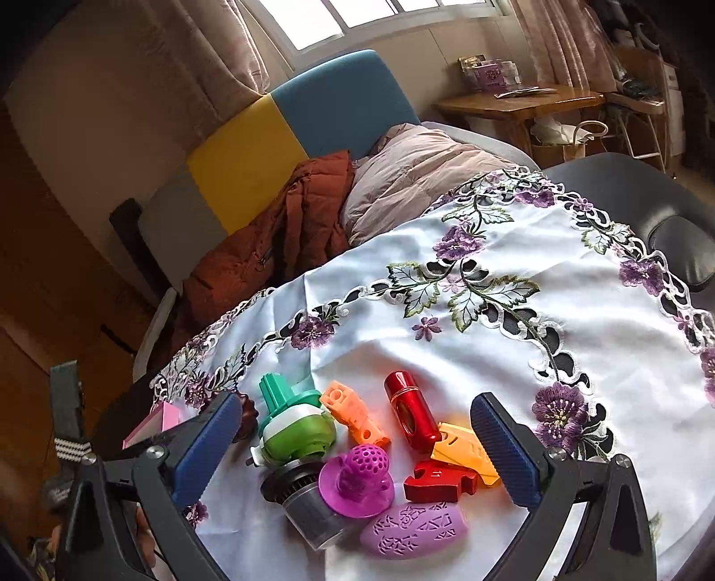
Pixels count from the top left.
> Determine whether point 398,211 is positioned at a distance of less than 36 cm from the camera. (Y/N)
N.
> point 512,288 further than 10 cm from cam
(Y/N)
Y.
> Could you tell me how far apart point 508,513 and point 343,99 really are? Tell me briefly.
In the real scene, point 508,513 and point 343,99 are separated by 97.0 cm, point to point.
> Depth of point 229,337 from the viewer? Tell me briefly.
From the viewpoint of this photo, point 229,337 is 41.3 cm away.
